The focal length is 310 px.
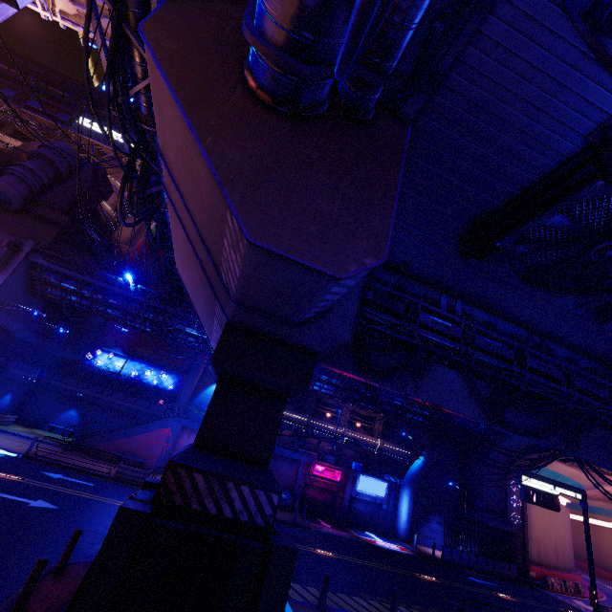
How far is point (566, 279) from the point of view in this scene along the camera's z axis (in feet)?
34.0

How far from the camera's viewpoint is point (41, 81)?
49031 mm

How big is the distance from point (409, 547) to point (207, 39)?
35.9 meters

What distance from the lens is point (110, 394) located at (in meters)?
33.0

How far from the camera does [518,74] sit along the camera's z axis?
21.1 feet

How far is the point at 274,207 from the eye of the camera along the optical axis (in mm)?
5336

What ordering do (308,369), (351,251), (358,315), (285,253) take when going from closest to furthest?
(285,253), (351,251), (308,369), (358,315)

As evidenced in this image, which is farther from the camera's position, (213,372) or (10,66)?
(10,66)

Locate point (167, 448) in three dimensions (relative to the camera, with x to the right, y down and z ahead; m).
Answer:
(-12.38, 12.73, 27.42)

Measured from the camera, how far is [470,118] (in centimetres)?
739

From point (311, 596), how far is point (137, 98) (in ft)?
66.1

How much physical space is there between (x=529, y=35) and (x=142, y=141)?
41.2 feet

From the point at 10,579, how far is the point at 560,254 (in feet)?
58.7

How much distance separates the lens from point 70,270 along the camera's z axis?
2378 cm

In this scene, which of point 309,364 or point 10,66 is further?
point 10,66

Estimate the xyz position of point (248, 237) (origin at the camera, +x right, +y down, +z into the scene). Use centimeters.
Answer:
(-94, -111, 496)

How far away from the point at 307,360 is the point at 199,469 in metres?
3.97

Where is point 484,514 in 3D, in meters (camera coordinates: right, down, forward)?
(17.13, 20.07, 29.39)

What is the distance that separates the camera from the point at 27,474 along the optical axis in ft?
54.4

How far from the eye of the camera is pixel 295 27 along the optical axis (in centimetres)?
494

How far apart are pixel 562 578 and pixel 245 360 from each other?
144 ft

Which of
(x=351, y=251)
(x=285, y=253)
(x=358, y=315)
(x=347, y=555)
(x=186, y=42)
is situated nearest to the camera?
(x=285, y=253)

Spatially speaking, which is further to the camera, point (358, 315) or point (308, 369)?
point (358, 315)
